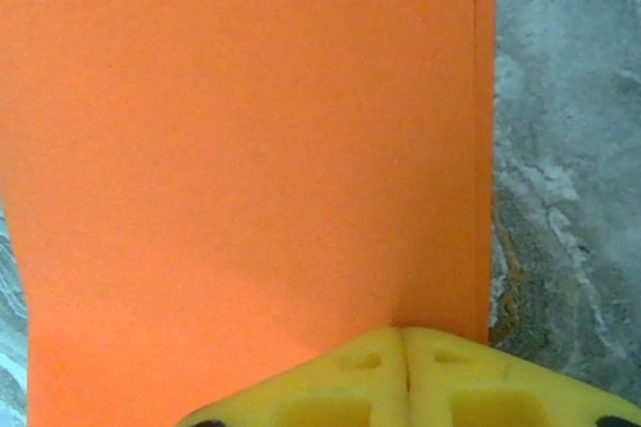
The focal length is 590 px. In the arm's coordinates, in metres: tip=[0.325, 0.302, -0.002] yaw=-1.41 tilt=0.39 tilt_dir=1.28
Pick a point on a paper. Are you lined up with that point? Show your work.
Paper: pixel (224, 44)
Where the gripper would land: (414, 356)
Error right in the image ≈ -0.028 m
Error up in the image ≈ 0.049 m
Image right, in the arm's axes = (cos(yaw), sin(yaw)) = (cos(-1.41), sin(-1.41)) = (0.160, -0.987)
Image up, in the arm's axes = (-sin(yaw), cos(yaw)) = (0.987, 0.160)
Move = error right * image right + error up * image up = -0.028 * (0.160, -0.987) + 0.049 * (0.987, 0.160) = (0.044, 0.035) m
New position = tip + move = (0.325, 0.302) + (0.044, 0.035) = (0.369, 0.337) m
Length of the move = sqrt(0.044^2 + 0.035^2) = 0.056 m
Lined up (within 0.02 m)? 0.056 >= 0.02, so no
